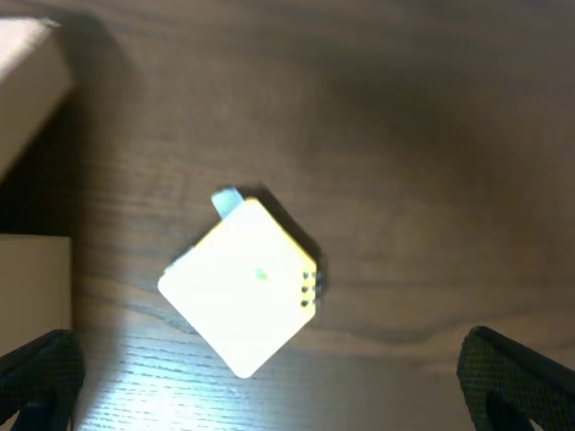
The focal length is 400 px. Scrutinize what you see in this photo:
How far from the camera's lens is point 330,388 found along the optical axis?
0.257 meters

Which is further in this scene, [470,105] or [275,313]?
[470,105]

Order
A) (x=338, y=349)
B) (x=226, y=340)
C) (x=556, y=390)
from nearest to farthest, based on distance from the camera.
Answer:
(x=556, y=390) < (x=226, y=340) < (x=338, y=349)

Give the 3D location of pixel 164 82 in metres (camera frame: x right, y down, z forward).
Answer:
(-0.083, -0.090, 0.262)

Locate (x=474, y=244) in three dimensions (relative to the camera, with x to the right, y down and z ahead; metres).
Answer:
(0.122, 0.019, 0.264)

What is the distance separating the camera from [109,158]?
258 millimetres

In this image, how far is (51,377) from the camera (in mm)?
81

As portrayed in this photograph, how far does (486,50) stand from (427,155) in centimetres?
8.3

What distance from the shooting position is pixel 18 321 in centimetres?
19.9

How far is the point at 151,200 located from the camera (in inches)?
10.15

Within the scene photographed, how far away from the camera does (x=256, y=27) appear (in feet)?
0.873

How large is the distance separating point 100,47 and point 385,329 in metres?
0.267

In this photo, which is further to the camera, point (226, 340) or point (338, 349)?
point (338, 349)

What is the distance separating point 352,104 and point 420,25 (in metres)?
0.072

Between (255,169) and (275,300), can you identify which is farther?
(255,169)

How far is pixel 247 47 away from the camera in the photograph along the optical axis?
0.870 ft

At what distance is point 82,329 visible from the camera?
25.2 centimetres

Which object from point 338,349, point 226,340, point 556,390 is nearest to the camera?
point 556,390

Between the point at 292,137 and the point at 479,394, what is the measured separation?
0.202m

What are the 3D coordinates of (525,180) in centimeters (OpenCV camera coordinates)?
(15.7, -2.3, 26.8)

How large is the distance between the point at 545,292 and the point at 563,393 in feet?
0.778

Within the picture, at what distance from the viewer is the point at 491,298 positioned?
26.3cm

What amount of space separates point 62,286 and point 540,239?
31.1 centimetres
